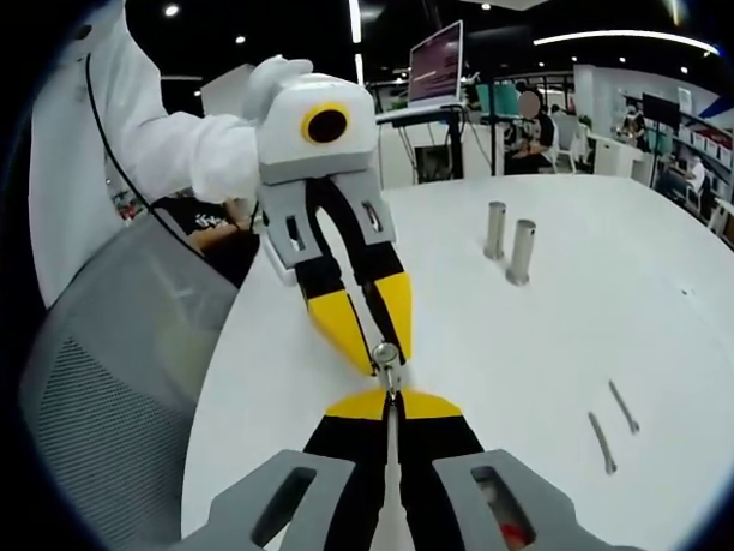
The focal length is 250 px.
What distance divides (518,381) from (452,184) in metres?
0.466

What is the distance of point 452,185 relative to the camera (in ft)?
1.653

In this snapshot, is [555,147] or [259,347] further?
[555,147]

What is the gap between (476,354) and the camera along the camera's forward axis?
177 millimetres

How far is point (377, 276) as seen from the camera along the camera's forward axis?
0.140 meters

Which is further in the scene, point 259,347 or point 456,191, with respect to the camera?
point 456,191

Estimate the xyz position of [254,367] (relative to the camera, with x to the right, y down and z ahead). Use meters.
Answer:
(-0.104, 0.084, 0.207)

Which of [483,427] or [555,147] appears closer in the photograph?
[483,427]

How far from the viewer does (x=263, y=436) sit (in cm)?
15.0

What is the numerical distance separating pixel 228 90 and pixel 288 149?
17.111 feet

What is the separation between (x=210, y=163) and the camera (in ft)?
0.687

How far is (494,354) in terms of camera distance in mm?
173

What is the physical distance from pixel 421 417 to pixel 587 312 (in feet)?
0.695

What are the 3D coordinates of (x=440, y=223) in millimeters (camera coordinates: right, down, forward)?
(110, -78, 365)

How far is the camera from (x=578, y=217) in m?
0.316

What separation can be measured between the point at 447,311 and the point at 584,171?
11.489 ft

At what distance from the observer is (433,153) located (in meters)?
2.128

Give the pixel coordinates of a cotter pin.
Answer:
(390, 373)
